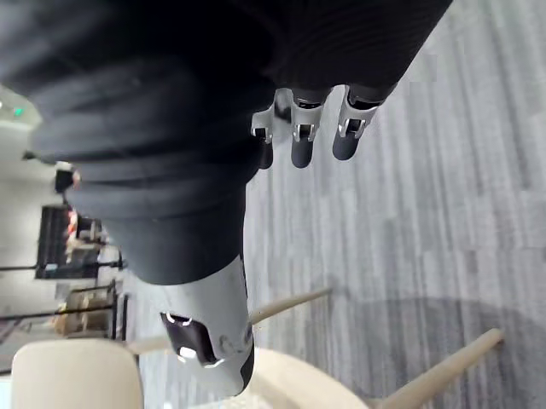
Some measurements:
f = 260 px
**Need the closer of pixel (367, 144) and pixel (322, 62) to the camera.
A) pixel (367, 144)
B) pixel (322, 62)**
B)

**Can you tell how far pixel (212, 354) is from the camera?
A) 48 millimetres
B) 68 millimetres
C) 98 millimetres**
B)

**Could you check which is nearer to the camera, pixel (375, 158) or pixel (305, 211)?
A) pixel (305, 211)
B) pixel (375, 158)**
B)

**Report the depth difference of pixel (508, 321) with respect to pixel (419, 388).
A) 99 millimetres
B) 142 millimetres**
B)

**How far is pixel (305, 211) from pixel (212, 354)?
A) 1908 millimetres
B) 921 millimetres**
B)

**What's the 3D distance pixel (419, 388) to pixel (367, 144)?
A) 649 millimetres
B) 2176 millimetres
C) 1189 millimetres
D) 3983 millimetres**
A)

